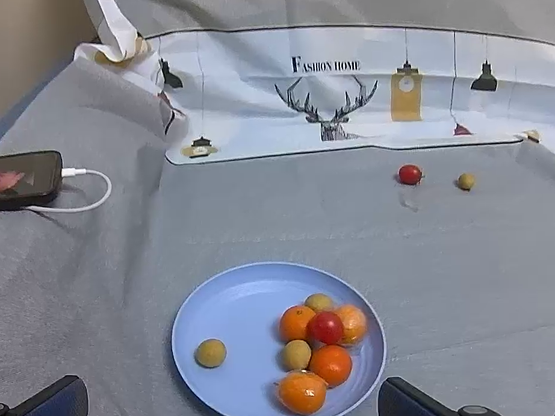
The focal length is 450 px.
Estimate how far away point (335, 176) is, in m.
0.650
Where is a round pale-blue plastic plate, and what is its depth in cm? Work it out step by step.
Location: (225, 304)
Edges: (172, 333), (385, 360)
Size in the image = √((385 - 172)² + (360 - 333)²) = 215 px
Real size ≈ 19.7 cm
Distance from the camera = focal length × real size / size in the image = 450 × 19.7 / 215 = 41.2 cm
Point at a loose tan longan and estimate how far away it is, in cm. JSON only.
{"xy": [466, 182], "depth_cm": 61.2}
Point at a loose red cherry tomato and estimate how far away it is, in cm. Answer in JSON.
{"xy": [410, 174], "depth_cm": 62.0}
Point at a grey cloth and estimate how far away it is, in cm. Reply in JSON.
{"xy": [309, 232], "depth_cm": 55.9}
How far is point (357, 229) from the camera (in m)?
0.561
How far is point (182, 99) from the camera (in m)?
0.728
